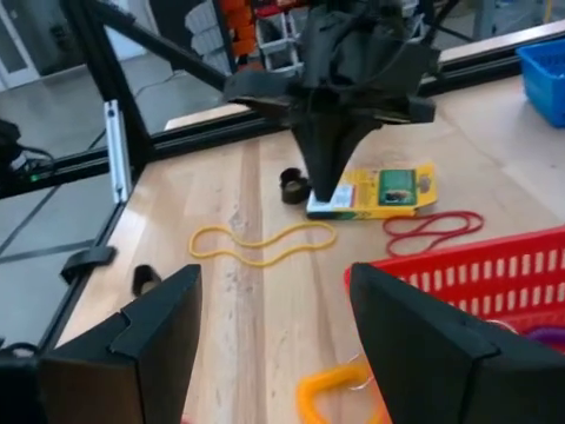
Prompt: Would shoving the red basket located at (527, 280) rightward bring it closer to the middle of the picture?
Response: No.

Prompt: Should a stitched panorama frame go on the left or right edge to reveal more space on the side of the gripper opposite the yellow coil keychain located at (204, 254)?
Response: Right.

